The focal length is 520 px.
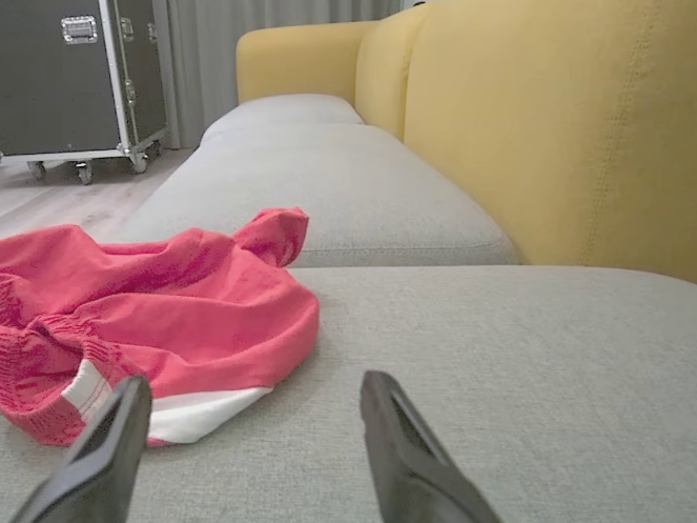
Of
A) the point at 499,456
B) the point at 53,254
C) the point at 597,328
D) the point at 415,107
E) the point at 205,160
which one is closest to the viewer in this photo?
the point at 499,456

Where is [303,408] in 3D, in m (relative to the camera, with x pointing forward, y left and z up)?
(0.268, 0.023, -0.078)

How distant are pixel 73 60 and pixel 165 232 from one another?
2.21 metres

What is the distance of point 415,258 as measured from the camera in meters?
0.69

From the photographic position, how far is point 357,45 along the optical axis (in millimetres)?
2758

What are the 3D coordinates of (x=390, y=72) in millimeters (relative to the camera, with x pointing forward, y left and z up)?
(1831, -123, 596)

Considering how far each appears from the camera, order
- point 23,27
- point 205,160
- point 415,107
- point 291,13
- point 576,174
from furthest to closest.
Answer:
1. point 291,13
2. point 23,27
3. point 415,107
4. point 205,160
5. point 576,174

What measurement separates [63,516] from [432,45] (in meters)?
1.46

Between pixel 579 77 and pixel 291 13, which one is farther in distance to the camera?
pixel 291 13

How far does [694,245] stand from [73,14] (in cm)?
259.1

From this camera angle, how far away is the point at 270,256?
15.29 inches

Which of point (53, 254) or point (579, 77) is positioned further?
point (579, 77)

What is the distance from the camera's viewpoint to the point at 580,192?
0.67m

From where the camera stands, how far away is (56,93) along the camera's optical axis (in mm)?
2437

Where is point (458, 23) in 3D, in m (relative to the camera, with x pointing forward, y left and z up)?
(1.189, -0.213, 0.472)

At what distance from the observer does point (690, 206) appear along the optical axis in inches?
25.01

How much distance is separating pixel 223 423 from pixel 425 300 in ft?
0.69

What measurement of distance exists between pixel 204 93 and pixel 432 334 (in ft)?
11.76

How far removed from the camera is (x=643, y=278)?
52.3 centimetres

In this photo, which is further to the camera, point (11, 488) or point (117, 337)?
point (117, 337)

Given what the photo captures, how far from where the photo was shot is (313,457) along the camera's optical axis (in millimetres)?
236

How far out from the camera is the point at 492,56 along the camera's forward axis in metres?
0.95

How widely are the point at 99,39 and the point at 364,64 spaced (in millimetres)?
1210
